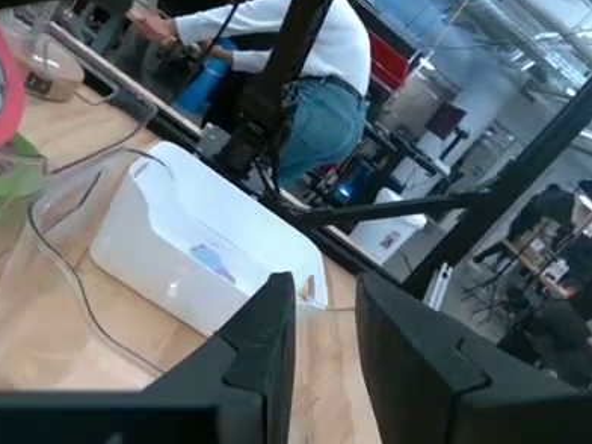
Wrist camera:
The distance between the lens and pixel (553, 18) is 408.3 centimeters.
Depth-wise, of pixel (444, 129) and pixel (407, 290), the nearer is pixel (407, 290).
The straight-line distance between pixel (420, 370) and pixel (407, 290) is 80.8 centimeters.
